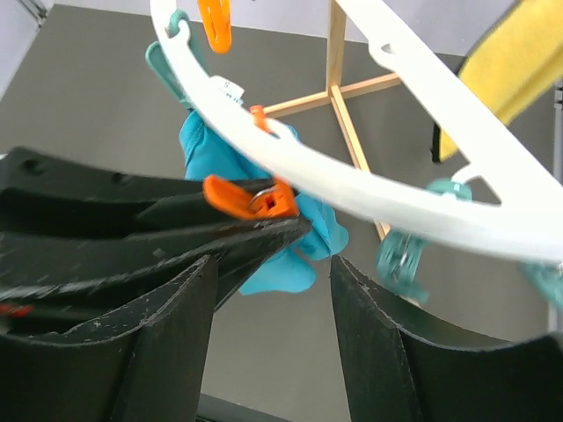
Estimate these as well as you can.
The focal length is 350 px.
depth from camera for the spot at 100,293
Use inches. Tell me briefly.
The depth at the spot at 100,293 is 4.9 in.

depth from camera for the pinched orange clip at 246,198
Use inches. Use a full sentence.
The depth at the pinched orange clip at 246,198 is 6.2 in.

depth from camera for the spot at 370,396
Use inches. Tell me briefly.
The depth at the spot at 370,396 is 3.4 in.

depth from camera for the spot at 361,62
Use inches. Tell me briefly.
The depth at the spot at 361,62 is 26.9 in.

